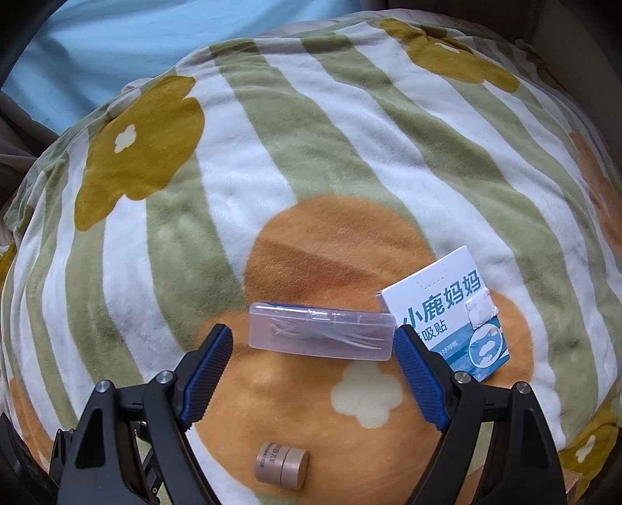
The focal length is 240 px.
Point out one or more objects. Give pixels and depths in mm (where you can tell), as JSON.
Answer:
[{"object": "pale blue cloth", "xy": [155, 42]}, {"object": "orange flower", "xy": [342, 248], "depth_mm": 164}]

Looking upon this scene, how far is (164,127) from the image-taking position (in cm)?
21.9

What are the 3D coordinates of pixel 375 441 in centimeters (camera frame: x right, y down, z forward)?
(4.2, 11.9, 12.7)

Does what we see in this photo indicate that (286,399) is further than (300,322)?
Yes

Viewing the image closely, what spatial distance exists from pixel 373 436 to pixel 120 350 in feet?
0.746

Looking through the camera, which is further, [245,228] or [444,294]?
[245,228]

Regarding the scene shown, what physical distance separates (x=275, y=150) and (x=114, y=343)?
0.237 metres

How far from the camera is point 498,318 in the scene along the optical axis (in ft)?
0.453

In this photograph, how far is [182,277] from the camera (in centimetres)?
16.7

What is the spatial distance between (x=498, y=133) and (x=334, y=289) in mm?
267

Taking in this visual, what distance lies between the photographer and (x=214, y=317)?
0.540 feet

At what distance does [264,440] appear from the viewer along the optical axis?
5.48 inches

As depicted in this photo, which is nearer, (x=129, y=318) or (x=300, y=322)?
(x=300, y=322)

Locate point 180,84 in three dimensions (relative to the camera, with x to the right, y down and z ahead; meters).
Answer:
(-0.197, -0.269, 0.239)

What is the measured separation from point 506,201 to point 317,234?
0.593 feet

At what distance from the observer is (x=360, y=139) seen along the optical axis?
0.646 feet

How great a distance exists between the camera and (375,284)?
0.161 metres

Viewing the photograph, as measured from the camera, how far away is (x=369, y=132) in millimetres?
200
